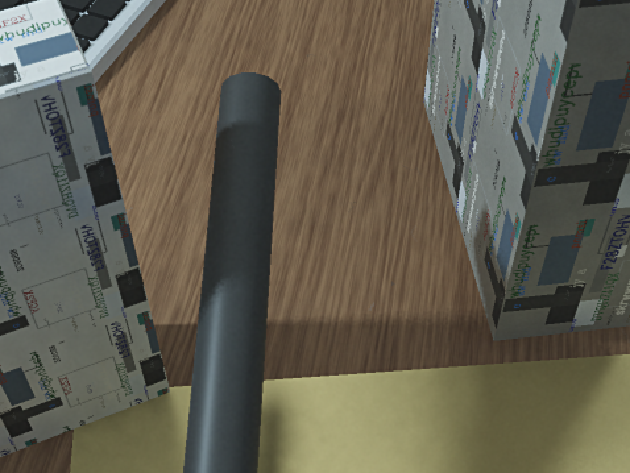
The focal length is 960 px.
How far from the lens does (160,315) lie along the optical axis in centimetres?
42.5

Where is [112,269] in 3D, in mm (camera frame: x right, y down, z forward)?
(-69, 11, 327)

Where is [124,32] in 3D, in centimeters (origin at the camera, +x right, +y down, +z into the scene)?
(-10.6, -11.4, 53.1)

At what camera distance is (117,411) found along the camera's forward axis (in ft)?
1.291

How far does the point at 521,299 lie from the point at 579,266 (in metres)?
0.027

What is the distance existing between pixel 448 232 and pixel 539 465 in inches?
4.74

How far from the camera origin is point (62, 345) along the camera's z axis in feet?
1.135

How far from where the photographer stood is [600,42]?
29.0cm

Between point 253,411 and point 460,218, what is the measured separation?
0.198 m

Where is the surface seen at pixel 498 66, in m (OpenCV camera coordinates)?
(0.069, -0.064, 0.362)

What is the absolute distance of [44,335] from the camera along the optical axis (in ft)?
1.106

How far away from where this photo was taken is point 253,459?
0.279 m

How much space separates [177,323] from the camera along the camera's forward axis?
1.385ft

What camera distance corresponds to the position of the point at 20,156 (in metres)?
0.274

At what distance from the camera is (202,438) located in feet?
0.908
